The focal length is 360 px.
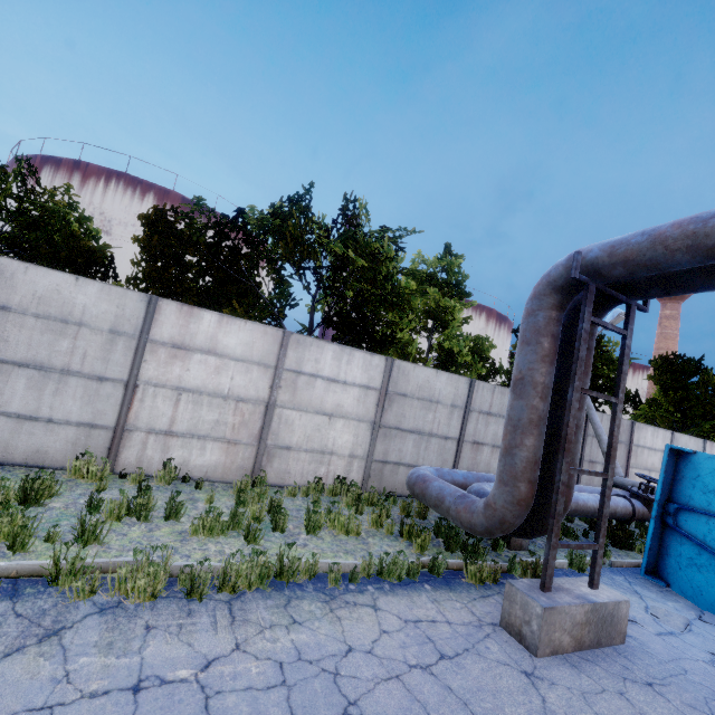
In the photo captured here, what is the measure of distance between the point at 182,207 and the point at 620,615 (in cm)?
7553

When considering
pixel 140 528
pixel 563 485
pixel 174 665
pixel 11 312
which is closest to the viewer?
pixel 174 665

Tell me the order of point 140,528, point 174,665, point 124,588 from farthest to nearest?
point 140,528, point 124,588, point 174,665

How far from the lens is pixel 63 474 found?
6.75 meters

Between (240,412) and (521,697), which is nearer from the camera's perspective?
(521,697)

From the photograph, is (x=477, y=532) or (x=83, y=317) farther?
(x=83, y=317)

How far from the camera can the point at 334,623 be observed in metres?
4.08

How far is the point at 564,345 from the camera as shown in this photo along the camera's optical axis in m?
5.86

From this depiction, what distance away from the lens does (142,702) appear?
2.72 metres

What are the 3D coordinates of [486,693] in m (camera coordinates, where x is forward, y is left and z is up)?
(3.52, -1.27, -3.31)

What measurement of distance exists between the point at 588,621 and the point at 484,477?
4141 mm

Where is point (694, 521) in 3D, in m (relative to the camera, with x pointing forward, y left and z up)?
(6.97, -6.57, -3.19)

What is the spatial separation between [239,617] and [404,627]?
1938 mm

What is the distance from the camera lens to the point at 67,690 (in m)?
2.69

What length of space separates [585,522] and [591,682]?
882 centimetres

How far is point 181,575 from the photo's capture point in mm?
4133

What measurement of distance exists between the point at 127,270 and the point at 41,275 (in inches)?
2530

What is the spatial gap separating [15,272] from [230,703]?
7.86m

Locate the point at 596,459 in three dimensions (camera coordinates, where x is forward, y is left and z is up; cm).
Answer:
(1355, -904, -387)

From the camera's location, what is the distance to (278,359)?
8617mm

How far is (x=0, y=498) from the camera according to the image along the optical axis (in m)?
4.98

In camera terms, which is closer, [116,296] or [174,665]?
[174,665]

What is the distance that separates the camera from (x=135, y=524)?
5.41 metres
